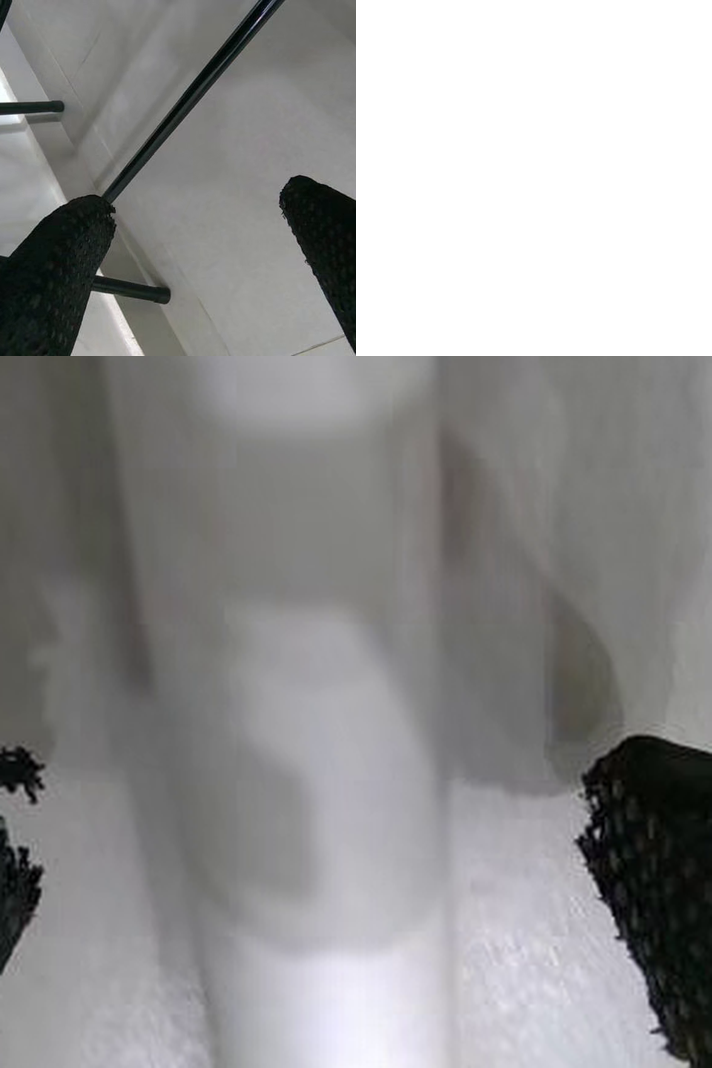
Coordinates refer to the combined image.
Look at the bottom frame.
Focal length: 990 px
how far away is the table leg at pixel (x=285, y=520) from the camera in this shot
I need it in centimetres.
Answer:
7.1 centimetres
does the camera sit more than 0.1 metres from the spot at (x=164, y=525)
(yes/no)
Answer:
no
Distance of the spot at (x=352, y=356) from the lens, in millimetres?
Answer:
68 millimetres
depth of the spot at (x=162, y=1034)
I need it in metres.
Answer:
0.120 metres
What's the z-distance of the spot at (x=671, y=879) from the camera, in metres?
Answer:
0.086 metres
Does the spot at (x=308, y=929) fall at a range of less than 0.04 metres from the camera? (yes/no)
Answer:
no
